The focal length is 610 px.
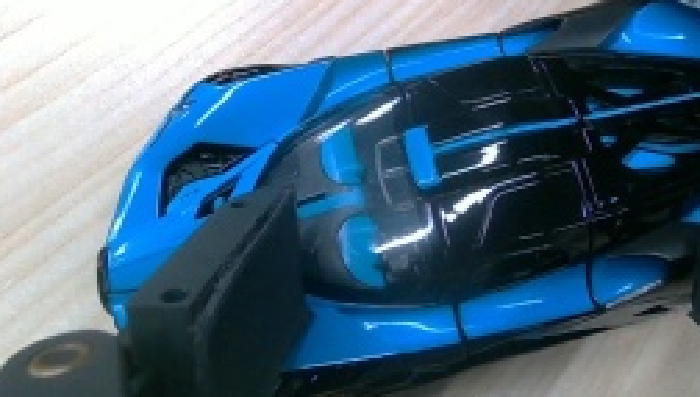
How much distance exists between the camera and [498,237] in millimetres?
103

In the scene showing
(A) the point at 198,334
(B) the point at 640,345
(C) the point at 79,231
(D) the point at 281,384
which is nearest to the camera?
(A) the point at 198,334

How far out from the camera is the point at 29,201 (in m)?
0.148

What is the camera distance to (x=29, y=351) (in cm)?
7.1

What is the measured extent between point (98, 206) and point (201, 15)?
5.7cm

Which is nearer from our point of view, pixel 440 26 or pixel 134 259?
pixel 134 259

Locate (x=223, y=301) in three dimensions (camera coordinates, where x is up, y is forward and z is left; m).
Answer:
(-0.011, 0.070, 0.014)

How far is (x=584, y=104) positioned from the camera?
0.353 ft

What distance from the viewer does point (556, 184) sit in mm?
103

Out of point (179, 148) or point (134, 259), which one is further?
point (179, 148)

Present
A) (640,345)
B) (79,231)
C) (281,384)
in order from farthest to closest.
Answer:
1. (79,231)
2. (640,345)
3. (281,384)

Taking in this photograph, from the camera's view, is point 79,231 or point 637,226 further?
point 79,231

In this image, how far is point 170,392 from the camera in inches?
2.69

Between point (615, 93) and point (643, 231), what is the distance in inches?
1.07

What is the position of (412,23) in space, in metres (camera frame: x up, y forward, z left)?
(0.047, 0.159, -0.017)

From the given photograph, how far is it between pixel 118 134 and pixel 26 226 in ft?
0.092

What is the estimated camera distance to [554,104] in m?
0.108

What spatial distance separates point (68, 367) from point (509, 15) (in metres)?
0.134

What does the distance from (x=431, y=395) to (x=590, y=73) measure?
0.233 feet

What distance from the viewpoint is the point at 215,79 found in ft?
0.410

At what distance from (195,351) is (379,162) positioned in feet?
0.181

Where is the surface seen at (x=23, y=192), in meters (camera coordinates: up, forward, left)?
(0.001, 0.149, 0.073)

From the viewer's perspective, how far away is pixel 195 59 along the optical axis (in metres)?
0.160
